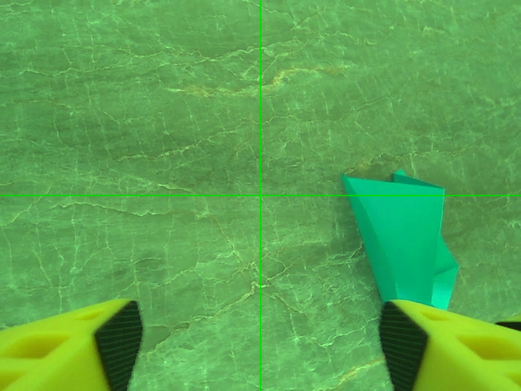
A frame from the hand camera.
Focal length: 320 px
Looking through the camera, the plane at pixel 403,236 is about 0.26 m away.
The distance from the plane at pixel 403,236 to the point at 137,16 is 0.28 m.
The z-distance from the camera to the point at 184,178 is 0.24 m.
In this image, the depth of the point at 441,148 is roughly 0.34 m.
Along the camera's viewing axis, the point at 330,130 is 0.30 m out.
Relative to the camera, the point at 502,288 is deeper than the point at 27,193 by 0.12 m.
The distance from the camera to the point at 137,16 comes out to 0.26 m.
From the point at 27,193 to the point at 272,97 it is 0.20 m.
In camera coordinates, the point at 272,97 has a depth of 0.28 m.
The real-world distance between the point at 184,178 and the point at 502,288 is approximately 0.34 m.
